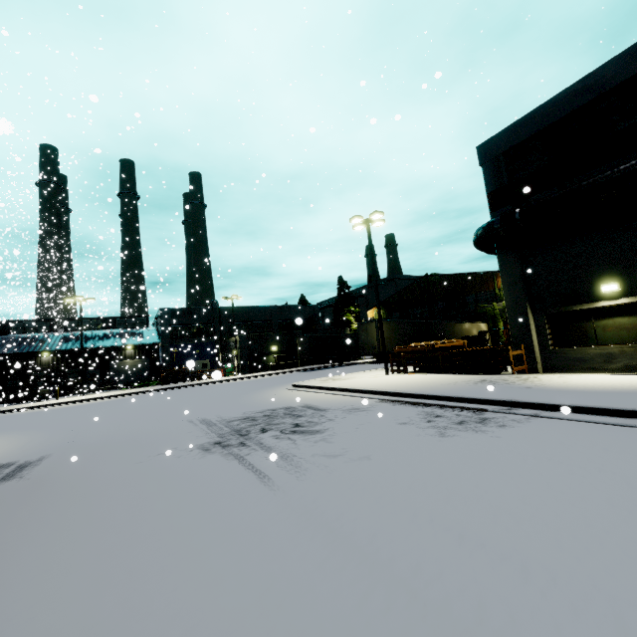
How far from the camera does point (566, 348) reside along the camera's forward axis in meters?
12.9

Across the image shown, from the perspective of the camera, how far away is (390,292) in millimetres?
67750

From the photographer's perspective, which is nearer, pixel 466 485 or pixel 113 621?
pixel 113 621

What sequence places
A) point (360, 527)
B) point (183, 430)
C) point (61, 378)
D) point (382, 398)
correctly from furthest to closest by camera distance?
point (61, 378) → point (382, 398) → point (183, 430) → point (360, 527)

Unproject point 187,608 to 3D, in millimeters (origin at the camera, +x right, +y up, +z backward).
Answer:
(-1156, -2562, -2812)

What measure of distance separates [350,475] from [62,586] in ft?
12.5

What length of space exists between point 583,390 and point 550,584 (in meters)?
8.25

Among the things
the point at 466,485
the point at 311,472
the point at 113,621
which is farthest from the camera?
the point at 311,472

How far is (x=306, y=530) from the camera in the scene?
12.7ft

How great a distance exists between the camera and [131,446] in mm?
9258

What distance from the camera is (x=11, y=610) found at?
303 centimetres

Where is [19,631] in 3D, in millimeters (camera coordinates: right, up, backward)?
(-2590, -2710, -2758)

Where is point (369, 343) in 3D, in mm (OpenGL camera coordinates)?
(4275, -2117, -26562)

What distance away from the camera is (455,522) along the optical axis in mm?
3680

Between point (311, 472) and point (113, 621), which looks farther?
point (311, 472)

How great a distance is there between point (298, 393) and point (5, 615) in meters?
14.5

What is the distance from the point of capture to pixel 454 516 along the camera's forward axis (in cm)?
380

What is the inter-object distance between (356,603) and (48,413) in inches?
1047

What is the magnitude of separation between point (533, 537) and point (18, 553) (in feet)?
20.0

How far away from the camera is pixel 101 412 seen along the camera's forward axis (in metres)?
18.6

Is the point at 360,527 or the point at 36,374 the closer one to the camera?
the point at 360,527

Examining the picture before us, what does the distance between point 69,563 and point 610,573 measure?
5.51 metres

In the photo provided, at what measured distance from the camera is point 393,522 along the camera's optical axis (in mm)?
3814
